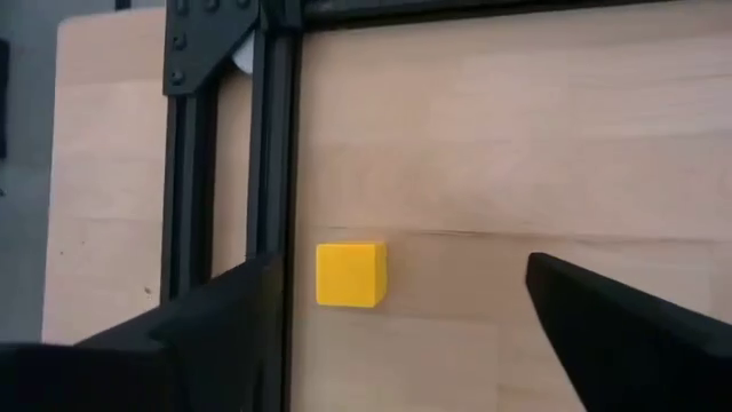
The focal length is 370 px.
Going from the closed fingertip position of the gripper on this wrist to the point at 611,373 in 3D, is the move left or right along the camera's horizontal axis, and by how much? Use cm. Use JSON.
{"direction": "right", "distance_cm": 3.9}

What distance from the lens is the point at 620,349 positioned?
7.2cm

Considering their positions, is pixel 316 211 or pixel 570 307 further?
pixel 316 211

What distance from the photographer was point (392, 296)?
0.198 m

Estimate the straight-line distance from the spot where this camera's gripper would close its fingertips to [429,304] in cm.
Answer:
9.2

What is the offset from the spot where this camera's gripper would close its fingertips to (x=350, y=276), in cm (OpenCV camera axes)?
(-1.9, 1.3, 6.9)

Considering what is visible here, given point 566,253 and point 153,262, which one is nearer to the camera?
point 566,253

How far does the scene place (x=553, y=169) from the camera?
0.181 meters

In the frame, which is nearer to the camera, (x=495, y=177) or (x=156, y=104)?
(x=495, y=177)

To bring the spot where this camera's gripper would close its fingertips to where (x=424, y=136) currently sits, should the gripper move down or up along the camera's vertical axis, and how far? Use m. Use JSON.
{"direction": "up", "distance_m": 0.058}

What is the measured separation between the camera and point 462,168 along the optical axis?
191mm

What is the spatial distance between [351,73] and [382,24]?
1.22 inches

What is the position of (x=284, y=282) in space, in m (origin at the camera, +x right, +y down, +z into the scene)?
(-0.047, 0.040, 0.206)

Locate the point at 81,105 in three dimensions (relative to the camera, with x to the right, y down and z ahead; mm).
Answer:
(-199, -72, 254)

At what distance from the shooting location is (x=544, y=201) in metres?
0.181

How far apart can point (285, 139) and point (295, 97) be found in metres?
0.026

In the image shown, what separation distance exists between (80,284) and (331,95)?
214mm

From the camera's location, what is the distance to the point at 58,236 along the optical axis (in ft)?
0.841

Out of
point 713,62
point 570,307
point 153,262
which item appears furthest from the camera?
point 153,262

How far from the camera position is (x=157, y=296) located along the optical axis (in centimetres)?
23.2

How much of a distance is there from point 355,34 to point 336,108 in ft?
0.138

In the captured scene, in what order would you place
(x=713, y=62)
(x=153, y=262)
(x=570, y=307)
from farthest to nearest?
(x=153, y=262) > (x=713, y=62) > (x=570, y=307)

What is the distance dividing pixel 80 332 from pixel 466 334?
0.253 m

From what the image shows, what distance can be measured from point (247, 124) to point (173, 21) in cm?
7.0

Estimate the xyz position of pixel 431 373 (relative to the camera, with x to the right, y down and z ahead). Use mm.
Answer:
(33, 85, 192)

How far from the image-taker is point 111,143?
0.807 ft

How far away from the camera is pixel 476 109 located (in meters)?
0.190
